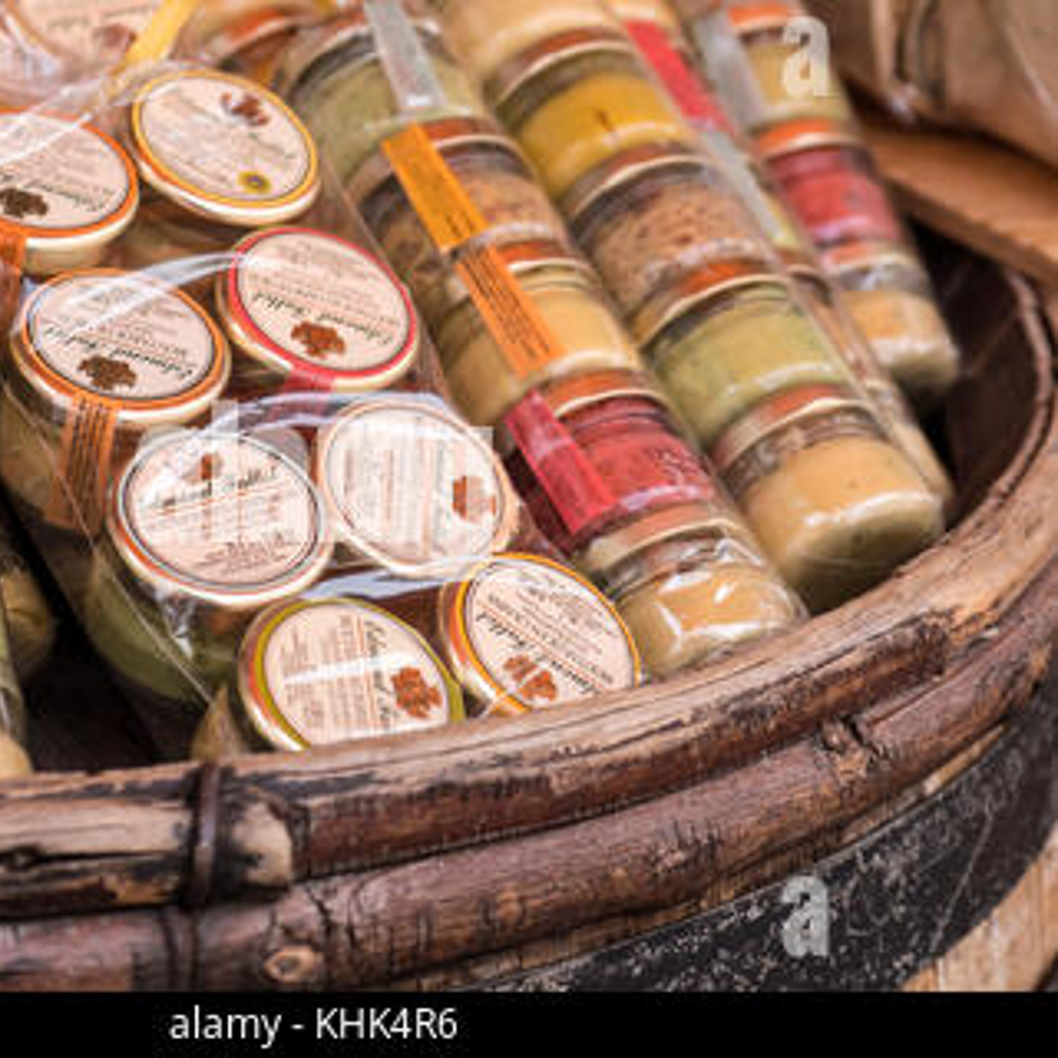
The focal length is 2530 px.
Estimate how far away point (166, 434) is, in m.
0.606
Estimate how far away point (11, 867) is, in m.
0.491
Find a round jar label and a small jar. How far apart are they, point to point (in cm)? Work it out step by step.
Round jar label: pixel (219, 517), depth ≈ 59.6 cm
Small jar: pixel (200, 563), depth ≈ 58.8 cm
Gap in the image plane ≈ 1.2 cm
Depth gap = 59.6 - 58.8 = 0.8 cm
Total distance = sqrt(gap in the image plane^2 + depth gap^2) = sqrt(1.2^2 + 0.8^2) = 1.4 cm
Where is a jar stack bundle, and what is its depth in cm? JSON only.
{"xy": [246, 431], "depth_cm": 61.9}
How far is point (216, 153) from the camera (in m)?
0.667
